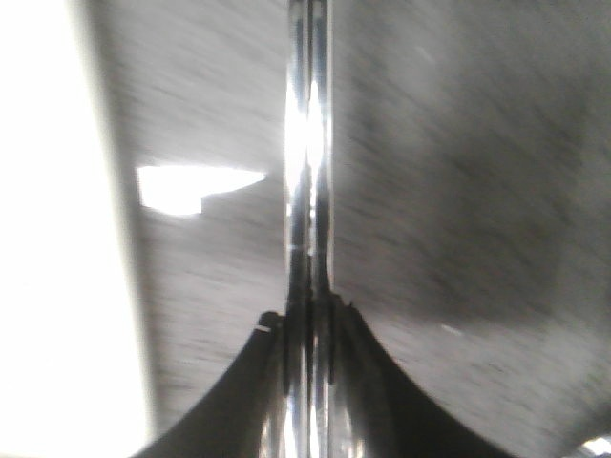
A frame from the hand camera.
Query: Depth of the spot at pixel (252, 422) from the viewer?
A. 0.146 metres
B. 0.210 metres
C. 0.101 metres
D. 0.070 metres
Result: D
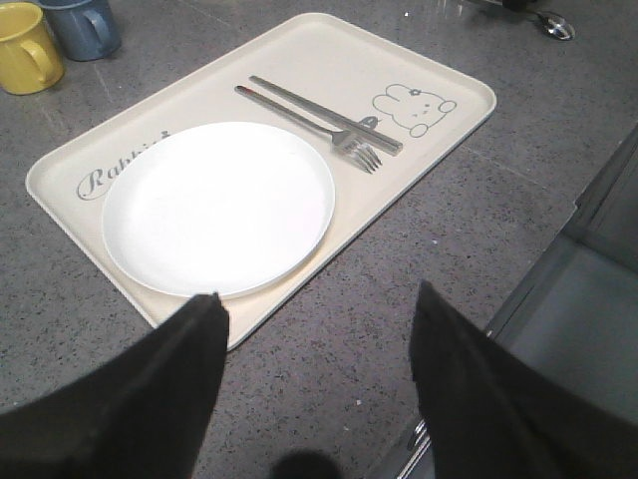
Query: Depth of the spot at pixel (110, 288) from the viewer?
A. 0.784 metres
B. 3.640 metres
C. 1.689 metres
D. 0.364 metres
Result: D
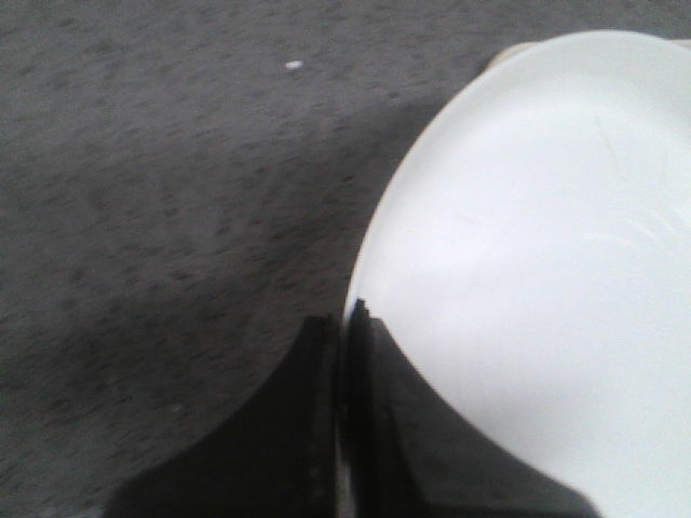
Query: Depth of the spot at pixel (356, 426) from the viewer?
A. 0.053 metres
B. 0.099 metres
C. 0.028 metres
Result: B
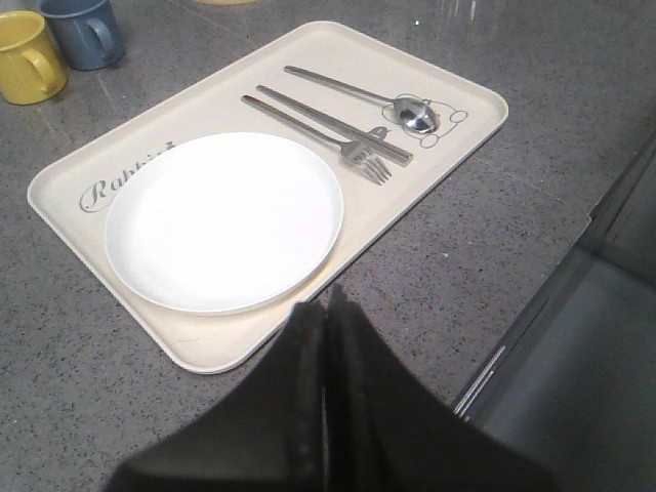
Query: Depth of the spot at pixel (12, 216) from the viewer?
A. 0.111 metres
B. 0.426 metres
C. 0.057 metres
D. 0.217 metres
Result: B
